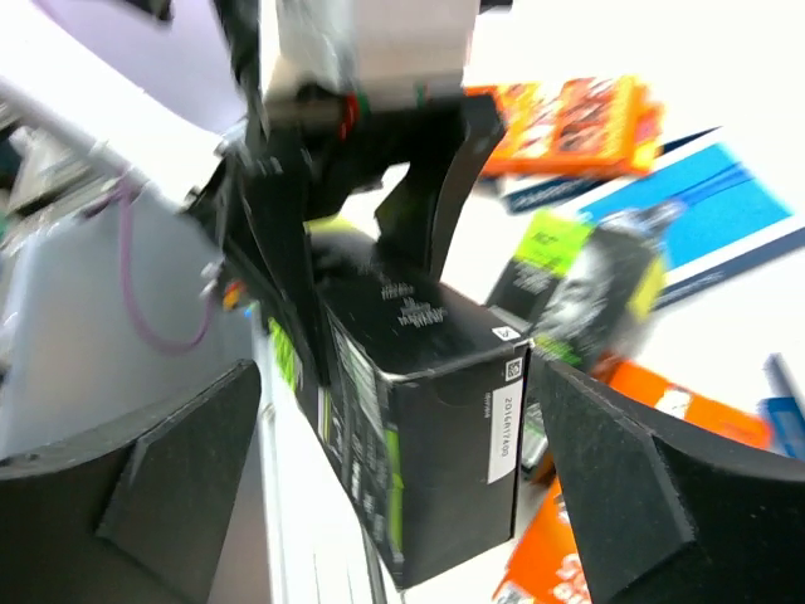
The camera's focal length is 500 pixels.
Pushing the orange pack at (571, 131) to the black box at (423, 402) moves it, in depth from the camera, closer
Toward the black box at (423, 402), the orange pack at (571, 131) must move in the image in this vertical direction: down.
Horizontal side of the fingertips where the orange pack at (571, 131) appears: right
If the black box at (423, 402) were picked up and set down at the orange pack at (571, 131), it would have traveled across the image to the right.
